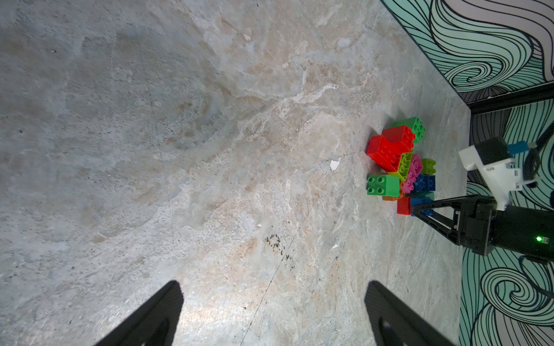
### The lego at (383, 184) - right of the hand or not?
Yes.

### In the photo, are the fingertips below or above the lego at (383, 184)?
Below.

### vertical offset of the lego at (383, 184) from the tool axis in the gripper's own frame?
0.063 m down.

